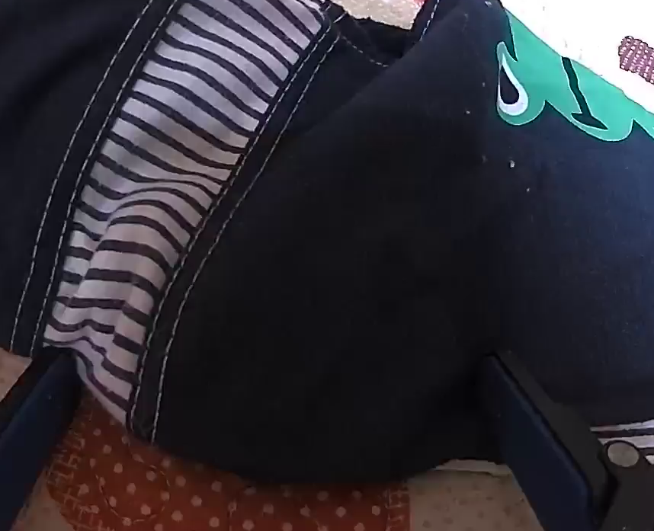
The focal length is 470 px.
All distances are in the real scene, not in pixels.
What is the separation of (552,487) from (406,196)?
0.237 ft

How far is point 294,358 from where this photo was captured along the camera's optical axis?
9.0 cm

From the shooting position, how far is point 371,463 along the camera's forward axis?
9.1cm

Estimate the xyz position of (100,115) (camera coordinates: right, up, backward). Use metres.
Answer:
(-0.052, 0.034, -0.096)

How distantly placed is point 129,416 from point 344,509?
1.90 inches

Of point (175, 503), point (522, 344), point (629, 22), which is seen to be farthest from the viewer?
point (629, 22)

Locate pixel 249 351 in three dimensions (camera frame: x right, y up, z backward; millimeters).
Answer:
(-15, -17, -88)

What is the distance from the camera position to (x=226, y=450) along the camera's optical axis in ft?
0.285

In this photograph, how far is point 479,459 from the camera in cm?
9.6

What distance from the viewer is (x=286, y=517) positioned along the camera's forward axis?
0.086 meters

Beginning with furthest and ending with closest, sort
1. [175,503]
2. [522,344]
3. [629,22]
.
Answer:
1. [629,22]
2. [522,344]
3. [175,503]

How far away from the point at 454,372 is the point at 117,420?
7.5cm

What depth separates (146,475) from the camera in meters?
0.086

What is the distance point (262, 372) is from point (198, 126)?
5.8 centimetres

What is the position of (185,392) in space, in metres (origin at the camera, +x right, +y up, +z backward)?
(-0.027, -0.025, -0.086)

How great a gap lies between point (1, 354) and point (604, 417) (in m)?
0.151

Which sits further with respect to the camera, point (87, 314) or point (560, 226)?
point (560, 226)

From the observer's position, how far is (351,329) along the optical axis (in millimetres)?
94

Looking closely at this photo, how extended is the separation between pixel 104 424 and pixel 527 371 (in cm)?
9.1

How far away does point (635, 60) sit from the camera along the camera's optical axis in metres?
0.248

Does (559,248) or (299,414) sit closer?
(299,414)

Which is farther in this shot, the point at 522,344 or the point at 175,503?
the point at 522,344

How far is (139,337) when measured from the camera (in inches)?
3.54
